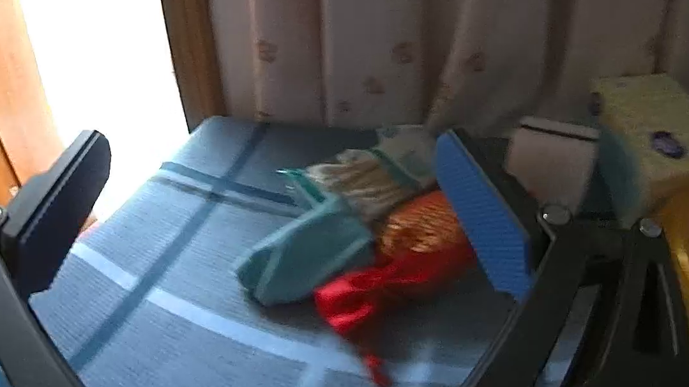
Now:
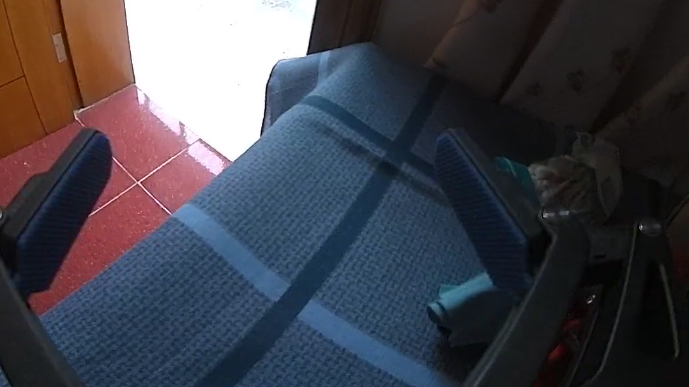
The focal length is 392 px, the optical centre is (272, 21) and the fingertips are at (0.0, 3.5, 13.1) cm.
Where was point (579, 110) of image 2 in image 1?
[393, 107]
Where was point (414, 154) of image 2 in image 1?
[239, 183]
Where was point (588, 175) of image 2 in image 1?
[377, 156]
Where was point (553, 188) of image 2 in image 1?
[336, 178]
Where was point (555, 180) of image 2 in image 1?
[338, 171]
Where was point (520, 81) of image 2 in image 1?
[330, 104]
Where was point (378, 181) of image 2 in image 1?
[206, 206]
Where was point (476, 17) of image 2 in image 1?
[265, 69]
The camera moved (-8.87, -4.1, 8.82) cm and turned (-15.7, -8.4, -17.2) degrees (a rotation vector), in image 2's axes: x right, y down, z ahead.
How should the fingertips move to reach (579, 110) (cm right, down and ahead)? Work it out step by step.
In image 1: (393, 107)
Lens distortion: too large to triangulate
Depth by eye ≈ 20.6 cm
Right of the camera ≈ 21.5 cm
Down from the camera ≈ 6.3 cm
From the fingertips = (right, down, depth) - fingertips = (21.5, 6.3, 20.6) - (0.0, 3.5, 13.1) = (21.5, 2.8, 7.5) cm
Between the fingers? no
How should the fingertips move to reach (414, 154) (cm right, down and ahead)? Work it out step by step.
In image 1: (239, 183)
Lens distortion: too large to triangulate
Depth by eye ≈ 20.6 cm
Right of the camera ≈ 8.2 cm
Down from the camera ≈ 7.7 cm
From the fingertips = (right, down, depth) - fingertips = (8.2, 7.7, 20.6) - (0.0, 3.5, 13.1) = (8.2, 4.2, 7.5) cm
Between the fingers? no
